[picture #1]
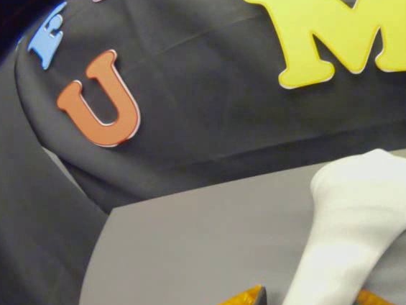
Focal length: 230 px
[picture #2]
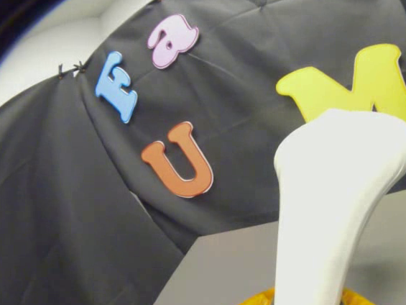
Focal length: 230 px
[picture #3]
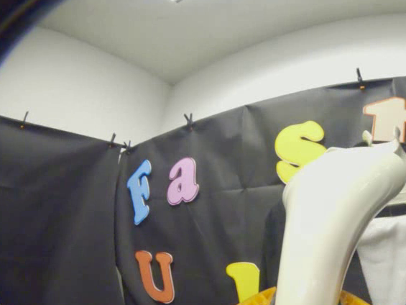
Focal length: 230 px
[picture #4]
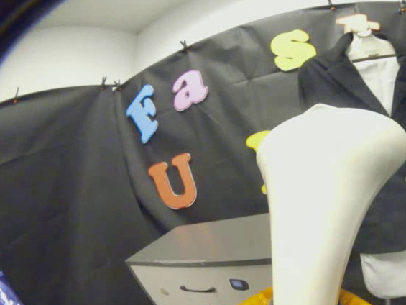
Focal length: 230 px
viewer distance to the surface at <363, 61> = 443 mm.
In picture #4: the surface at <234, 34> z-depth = 1010 mm.
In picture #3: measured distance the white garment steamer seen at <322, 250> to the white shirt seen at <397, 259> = 195 mm.
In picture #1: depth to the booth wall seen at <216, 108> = 563 mm.
